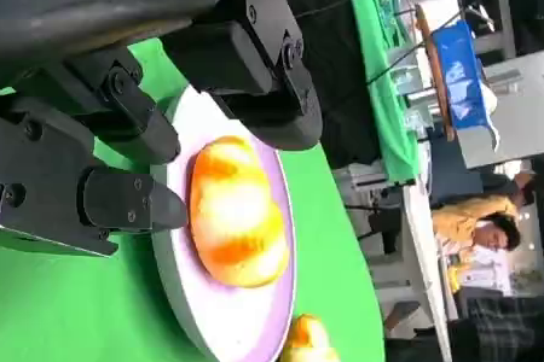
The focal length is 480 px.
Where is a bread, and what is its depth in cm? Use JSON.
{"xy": [237, 220], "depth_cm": 28.0}
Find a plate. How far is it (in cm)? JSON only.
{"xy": [237, 325], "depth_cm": 31.8}
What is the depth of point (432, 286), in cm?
127.8
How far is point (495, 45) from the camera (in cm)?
530.3
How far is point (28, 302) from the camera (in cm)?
17.8
